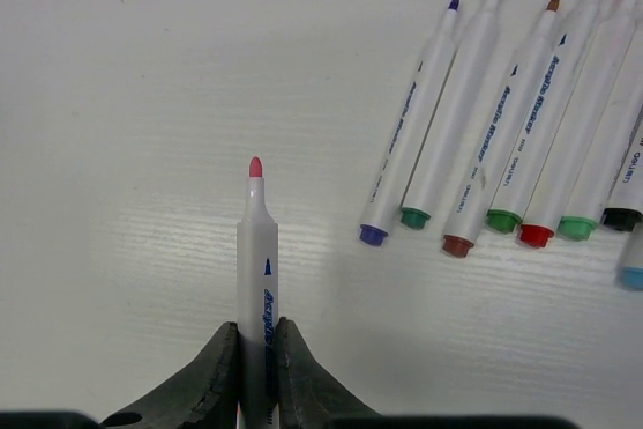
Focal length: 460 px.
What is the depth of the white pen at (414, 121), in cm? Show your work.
Actual span ≈ 1.3 cm
Edge pixels: (400, 116), (428, 126)
Apparent span = √((428 − 400)² + (126 − 116)²) = 30 px
Depth = focal length × actual span / apparent span = 460 × 1.3 / 30 = 19.9 cm
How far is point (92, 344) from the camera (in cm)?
24.2
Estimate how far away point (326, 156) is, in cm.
21.3
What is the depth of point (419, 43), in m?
0.203
